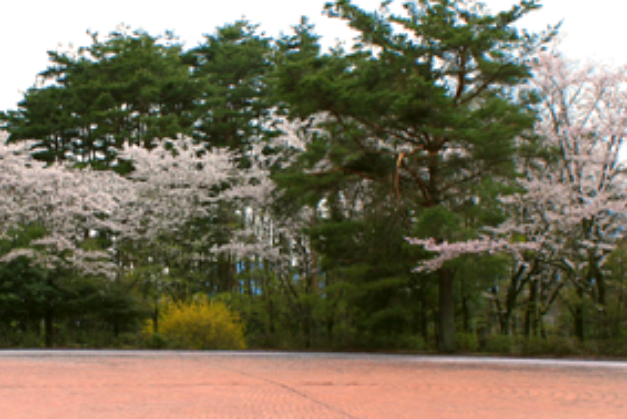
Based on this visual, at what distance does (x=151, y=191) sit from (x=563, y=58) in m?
14.2

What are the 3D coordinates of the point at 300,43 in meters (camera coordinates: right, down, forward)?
(-0.68, -6.99, 39.83)

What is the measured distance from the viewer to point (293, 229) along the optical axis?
3141 cm

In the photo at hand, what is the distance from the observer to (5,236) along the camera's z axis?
30.1 meters

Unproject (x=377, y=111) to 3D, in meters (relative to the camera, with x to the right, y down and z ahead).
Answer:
(1.60, -2.55, 25.20)

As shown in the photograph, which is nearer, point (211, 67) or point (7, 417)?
point (7, 417)

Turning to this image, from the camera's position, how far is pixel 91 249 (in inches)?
1221

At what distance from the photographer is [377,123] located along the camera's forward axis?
84.6 feet

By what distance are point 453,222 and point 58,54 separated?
23266 mm

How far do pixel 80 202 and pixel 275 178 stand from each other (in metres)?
8.54

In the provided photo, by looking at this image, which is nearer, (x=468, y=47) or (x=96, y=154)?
(x=468, y=47)

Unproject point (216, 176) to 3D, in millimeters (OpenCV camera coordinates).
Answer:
(-3531, -1202, 33097)

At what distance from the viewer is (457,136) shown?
23.8 meters

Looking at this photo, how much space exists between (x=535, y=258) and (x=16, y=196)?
1761 centimetres

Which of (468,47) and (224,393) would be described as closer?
(224,393)

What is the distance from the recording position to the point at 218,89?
38.0 m

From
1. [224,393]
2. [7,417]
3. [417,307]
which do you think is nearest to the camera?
[7,417]

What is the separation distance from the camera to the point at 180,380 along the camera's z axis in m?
16.1

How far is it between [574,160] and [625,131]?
1513mm

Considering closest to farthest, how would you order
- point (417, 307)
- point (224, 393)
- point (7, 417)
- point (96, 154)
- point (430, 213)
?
point (7, 417) < point (224, 393) < point (430, 213) < point (417, 307) < point (96, 154)

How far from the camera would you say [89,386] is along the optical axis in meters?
14.4

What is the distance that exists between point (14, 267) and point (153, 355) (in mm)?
8365

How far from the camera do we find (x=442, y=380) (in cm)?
1701
